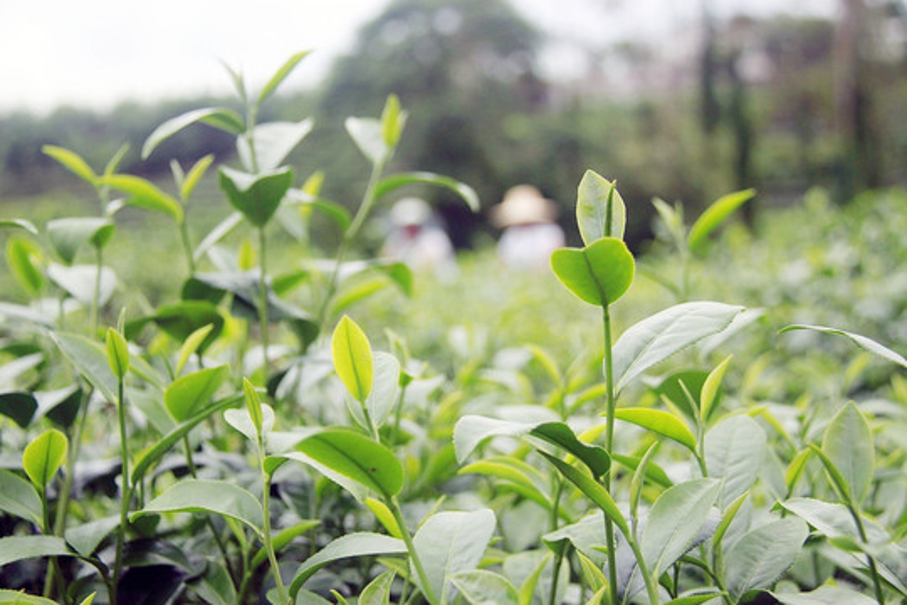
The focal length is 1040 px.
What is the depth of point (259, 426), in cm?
46.6
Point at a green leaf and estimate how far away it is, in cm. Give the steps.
Position in the image: (533, 429)
Opposite edges: (454, 427), (607, 452)
Size in pixels = sqrt((607 - 454)**2 + (452 - 427)**2) = 155 px
Physical size ~ 6.4 cm
Depth = focal length * physical size / size in pixels = 1040 * 6.4 / 155 = 42.9 cm
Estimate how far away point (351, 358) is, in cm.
47.6
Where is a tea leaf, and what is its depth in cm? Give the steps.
Position in the image: (667, 336)
Opposite edges: (613, 363), (739, 306)
Size in pixels = sqrt((739 - 613)**2 + (363 - 306)**2) = 138 px
Physical size ~ 6.2 cm
Depth = focal length * physical size / size in pixels = 1040 * 6.2 / 138 = 46.7 cm
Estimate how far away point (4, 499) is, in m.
0.529
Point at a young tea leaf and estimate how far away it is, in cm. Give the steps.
Position in the image: (595, 271)
Opposite edges: (551, 268), (634, 271)
Size in pixels = sqrt((634 - 551)**2 + (271 - 268)**2) = 83 px
Physical size ~ 3.5 cm
Depth = focal length * physical size / size in pixels = 1040 * 3.5 / 83 = 43.9 cm
